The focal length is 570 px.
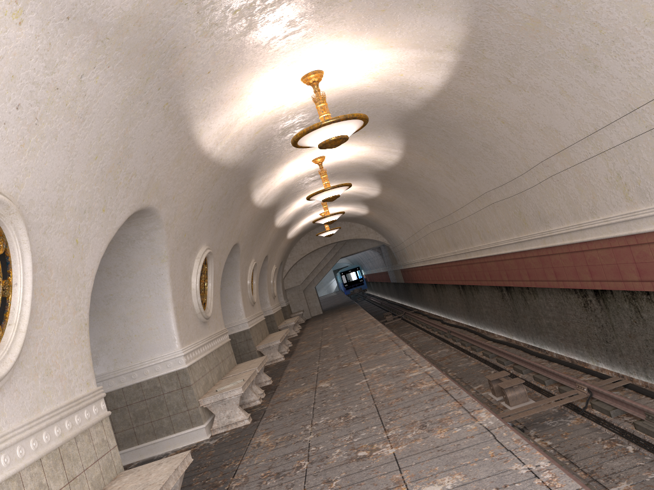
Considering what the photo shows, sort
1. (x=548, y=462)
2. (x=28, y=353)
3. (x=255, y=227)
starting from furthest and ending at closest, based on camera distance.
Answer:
1. (x=255, y=227)
2. (x=28, y=353)
3. (x=548, y=462)

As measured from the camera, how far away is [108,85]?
4.20 metres

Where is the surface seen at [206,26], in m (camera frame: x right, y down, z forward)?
(-1.00, -1.82, 4.73)

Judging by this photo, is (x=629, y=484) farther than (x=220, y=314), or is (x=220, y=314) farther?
(x=220, y=314)

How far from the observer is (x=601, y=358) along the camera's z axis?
27.7 feet

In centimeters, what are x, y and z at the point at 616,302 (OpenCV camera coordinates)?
(383, 76, 749)

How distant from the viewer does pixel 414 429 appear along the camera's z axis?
510cm

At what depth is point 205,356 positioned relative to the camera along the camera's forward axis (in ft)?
28.3

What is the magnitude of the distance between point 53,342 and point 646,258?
5991 millimetres

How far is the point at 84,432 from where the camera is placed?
434cm

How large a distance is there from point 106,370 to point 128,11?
5167 mm

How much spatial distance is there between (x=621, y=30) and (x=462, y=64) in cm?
218

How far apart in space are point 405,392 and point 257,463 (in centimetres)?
192

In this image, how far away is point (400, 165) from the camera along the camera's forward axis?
12615 mm

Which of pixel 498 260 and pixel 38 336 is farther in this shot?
pixel 498 260

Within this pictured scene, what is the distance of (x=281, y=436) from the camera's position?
20.8 feet

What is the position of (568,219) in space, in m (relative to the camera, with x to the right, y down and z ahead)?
(3.35, -0.35, 7.87)

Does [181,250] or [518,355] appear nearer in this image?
[181,250]

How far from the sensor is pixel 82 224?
15.3ft

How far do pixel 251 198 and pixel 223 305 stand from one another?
11.4ft

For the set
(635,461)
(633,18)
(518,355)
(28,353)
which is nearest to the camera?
(28,353)

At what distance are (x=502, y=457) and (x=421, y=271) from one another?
17.5 m

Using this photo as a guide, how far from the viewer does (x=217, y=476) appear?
18.3 feet
